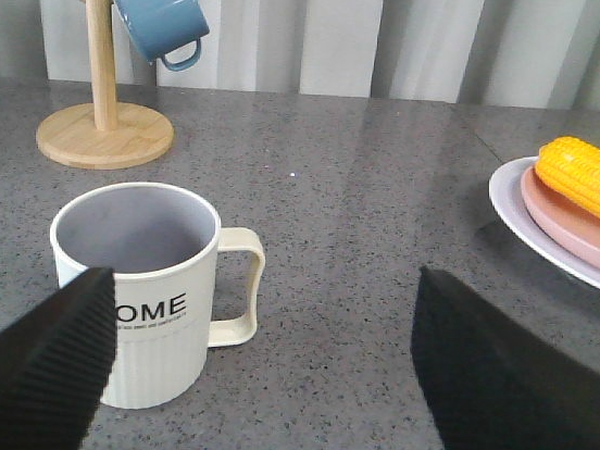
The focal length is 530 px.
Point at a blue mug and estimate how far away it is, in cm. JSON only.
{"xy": [158, 8], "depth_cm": 46.5}
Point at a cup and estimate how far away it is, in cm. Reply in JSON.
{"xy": [161, 238], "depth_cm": 31.8}
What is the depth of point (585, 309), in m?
0.392
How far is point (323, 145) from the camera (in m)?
0.579
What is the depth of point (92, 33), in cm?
49.0
